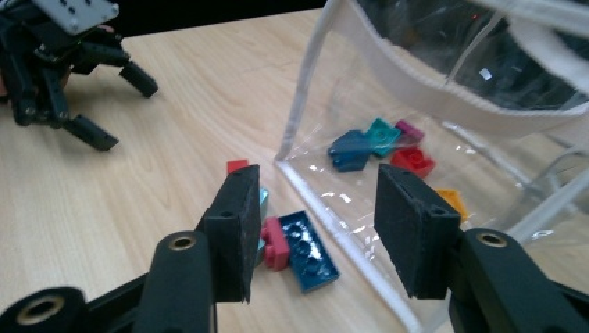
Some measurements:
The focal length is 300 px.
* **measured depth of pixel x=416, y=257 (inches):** 3
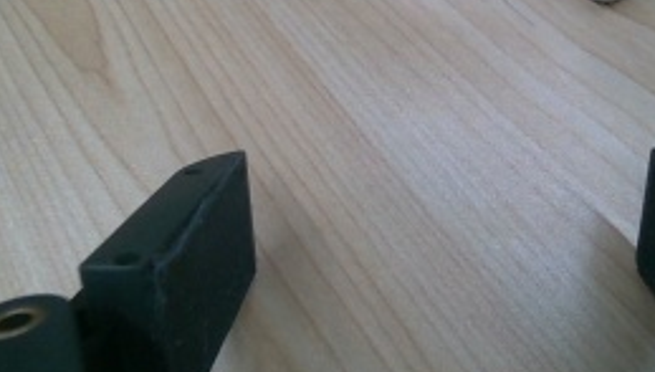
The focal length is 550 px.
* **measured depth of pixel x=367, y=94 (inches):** 5
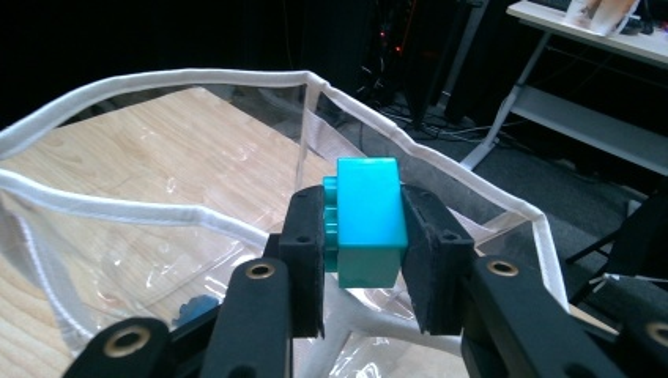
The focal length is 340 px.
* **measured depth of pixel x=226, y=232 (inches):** 6
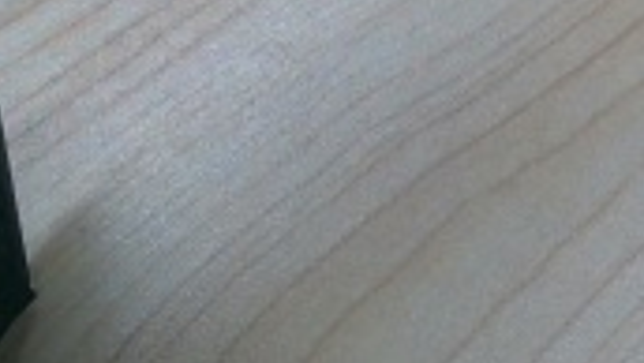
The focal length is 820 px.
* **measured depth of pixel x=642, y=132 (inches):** 4
